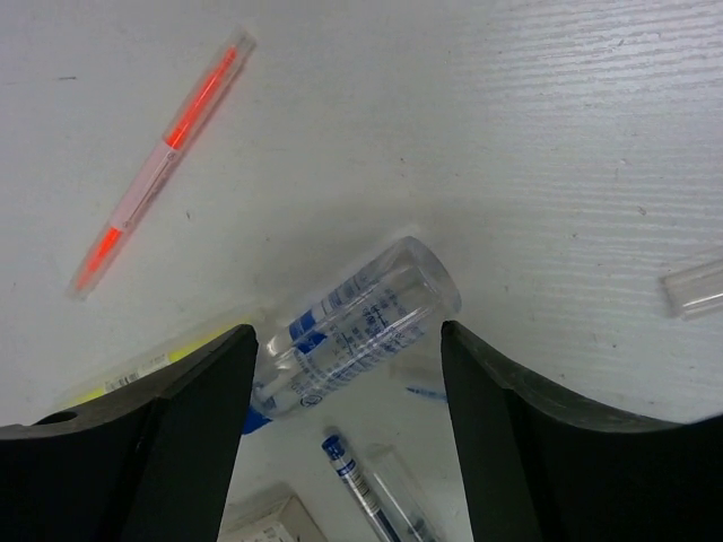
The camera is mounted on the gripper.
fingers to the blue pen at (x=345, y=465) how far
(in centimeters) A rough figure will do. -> 8 cm
